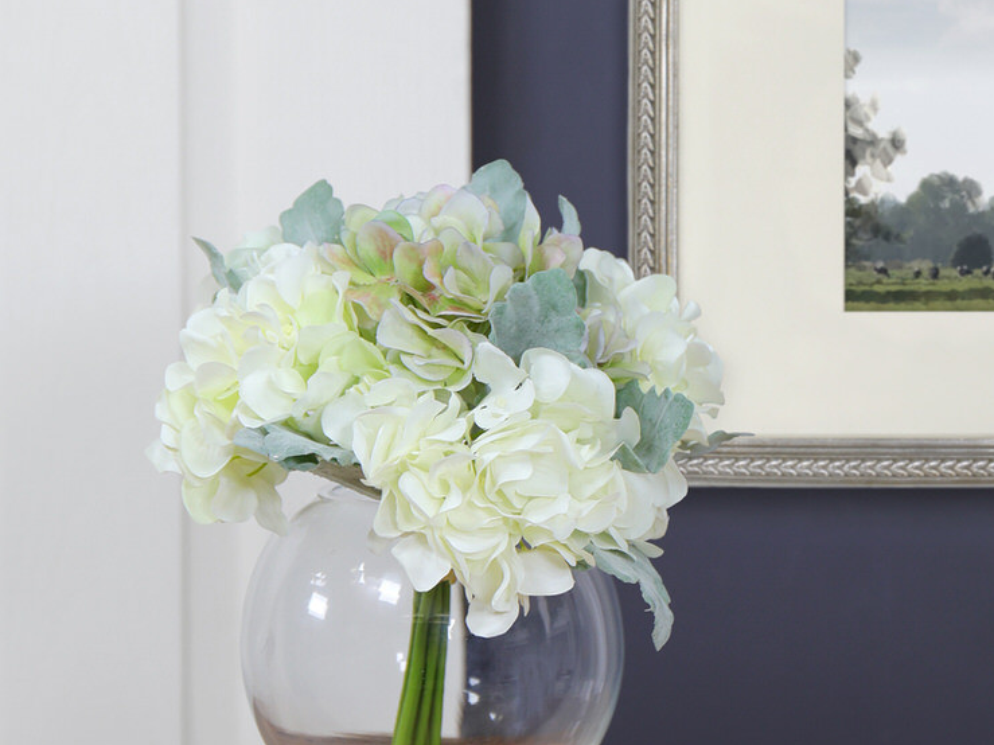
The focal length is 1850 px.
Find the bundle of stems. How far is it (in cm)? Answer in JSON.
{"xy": [423, 689], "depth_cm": 88.2}
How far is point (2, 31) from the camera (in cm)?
117.8
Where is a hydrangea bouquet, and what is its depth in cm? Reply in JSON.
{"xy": [445, 402], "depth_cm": 82.4}
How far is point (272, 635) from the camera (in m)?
0.904
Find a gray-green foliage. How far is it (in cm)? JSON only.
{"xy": [291, 448], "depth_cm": 82.4}
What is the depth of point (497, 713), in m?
0.880
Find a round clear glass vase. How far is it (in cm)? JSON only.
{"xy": [363, 667], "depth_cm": 88.6}
